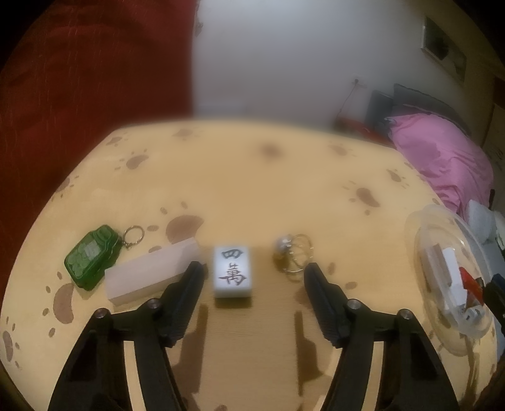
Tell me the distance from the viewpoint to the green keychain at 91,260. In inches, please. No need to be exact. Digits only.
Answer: 5
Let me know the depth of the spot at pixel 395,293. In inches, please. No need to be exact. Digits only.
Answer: 6
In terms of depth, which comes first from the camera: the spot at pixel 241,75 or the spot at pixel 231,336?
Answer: spot at pixel 231,336
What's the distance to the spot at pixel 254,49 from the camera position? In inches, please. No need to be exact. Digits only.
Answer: 42
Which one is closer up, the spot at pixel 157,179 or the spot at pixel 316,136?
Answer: spot at pixel 157,179
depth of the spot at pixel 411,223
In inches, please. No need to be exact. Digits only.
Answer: 9
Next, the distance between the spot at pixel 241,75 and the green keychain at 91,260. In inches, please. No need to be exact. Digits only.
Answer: 62
